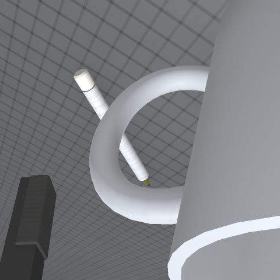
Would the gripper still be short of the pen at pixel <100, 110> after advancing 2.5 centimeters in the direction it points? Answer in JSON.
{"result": true}

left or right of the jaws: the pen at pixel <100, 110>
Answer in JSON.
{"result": "left"}

